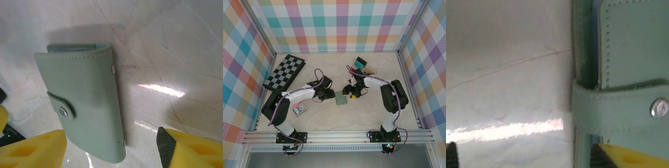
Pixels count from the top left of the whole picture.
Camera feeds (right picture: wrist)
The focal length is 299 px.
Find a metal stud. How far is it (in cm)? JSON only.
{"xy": [659, 106], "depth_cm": 13.6}
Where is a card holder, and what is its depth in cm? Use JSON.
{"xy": [655, 84], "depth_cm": 13.8}
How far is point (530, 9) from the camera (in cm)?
12.9
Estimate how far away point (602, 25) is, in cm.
12.3
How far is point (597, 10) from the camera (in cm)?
12.5
